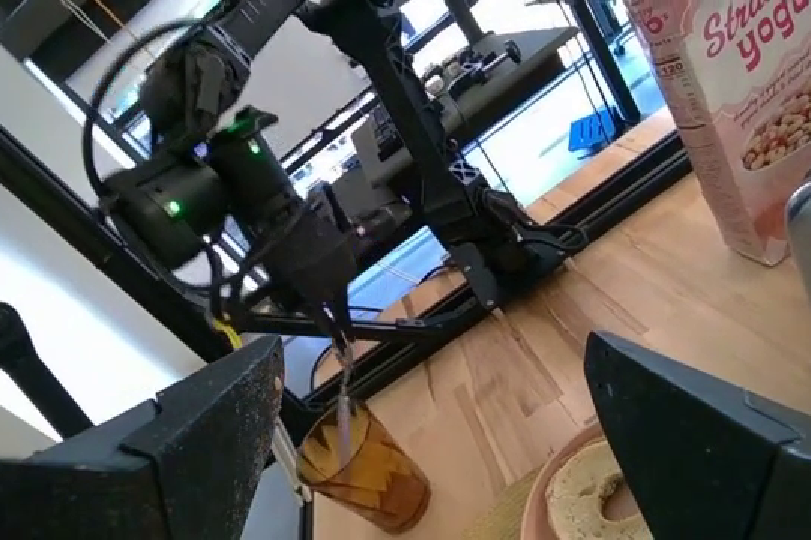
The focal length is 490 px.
| gripper advance needed to reach the bagel | 189 mm |
| the bagel side-to-side offset relative to the gripper | right by 136 mm |
